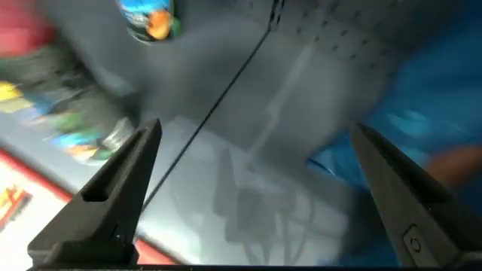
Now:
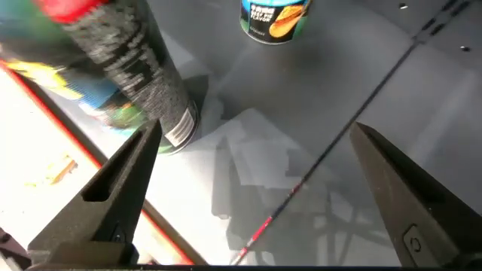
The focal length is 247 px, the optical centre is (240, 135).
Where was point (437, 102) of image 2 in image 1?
[288, 71]
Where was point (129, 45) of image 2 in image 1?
moved
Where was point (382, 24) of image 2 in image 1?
[243, 20]
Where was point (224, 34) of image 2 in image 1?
[117, 42]
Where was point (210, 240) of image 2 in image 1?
hidden
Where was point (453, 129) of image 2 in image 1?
[300, 89]
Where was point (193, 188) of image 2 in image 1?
hidden
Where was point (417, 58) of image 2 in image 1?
[271, 41]
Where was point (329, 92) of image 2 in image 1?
[207, 76]
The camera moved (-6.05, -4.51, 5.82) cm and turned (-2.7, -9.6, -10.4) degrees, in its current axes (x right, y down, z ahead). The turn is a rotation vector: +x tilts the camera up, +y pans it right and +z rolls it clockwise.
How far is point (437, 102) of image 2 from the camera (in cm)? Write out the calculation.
In image 1: (288, 71)
Lens distortion: small
Corrected for the turn = (288, 71) rotated by (2.7, 9.6, 10.4) degrees = (346, 69)
Disparity in x = 346 - 437 = -91 px
Pixels from centre = 346 - 240 = 106 px
Depth = (focal length * move right - pixels from centre * move ahead) / disparity = (247 * (-6.05) - 106 * 5.82) / (-91) = (-1494.35 - 616.92) / (-91) = -2111.27 / (-91) = 23.2 cm
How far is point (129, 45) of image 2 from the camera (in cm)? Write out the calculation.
In image 1: it moved, so can't triangulate
Depth by eye ~ 9.3 cm
